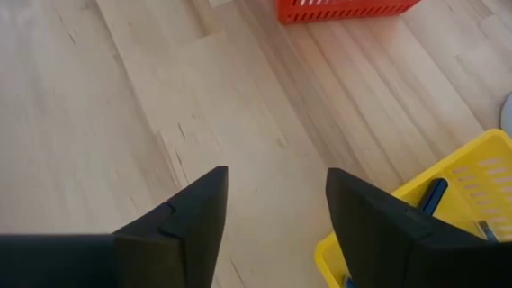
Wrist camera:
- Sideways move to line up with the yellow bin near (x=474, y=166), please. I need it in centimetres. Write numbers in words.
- Fifteen centimetres right
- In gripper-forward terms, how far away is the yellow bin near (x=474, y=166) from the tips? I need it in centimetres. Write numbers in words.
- Nine centimetres
